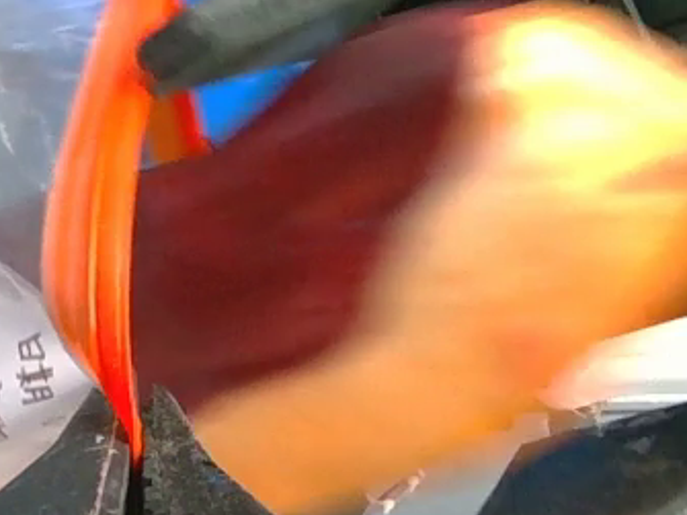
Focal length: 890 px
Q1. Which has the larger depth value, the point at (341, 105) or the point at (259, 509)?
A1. The point at (341, 105).

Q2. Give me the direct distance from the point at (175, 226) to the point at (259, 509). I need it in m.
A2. ~0.064 m.

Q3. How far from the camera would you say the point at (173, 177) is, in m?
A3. ~0.139 m.

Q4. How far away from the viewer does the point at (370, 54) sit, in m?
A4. ~0.134 m.

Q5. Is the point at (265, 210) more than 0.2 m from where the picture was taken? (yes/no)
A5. No.

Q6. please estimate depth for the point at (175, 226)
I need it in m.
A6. ~0.138 m.

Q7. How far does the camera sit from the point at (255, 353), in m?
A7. ~0.136 m.

